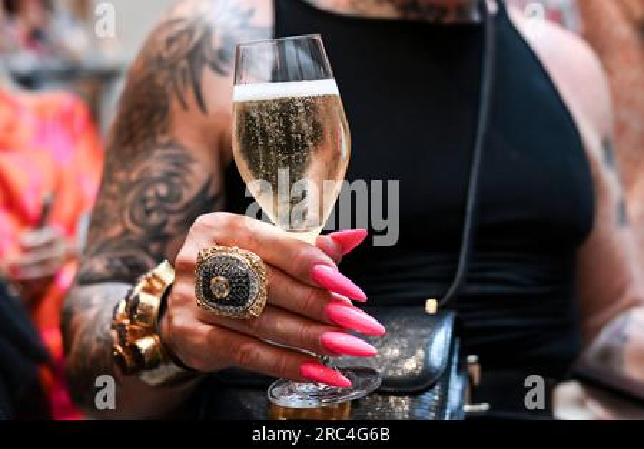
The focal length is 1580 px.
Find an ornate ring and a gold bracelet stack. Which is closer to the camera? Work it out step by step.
Ornate ring: at (231, 282), depth: about 86.1 cm
Gold bracelet stack: at (143, 329), depth: about 97.7 cm
Depths: 86.1 < 97.7
Closer to the camera: ornate ring
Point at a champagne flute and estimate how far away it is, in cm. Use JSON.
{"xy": [295, 163], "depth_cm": 85.3}
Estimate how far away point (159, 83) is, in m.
1.12
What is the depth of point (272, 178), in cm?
85.8
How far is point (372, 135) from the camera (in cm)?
102.4
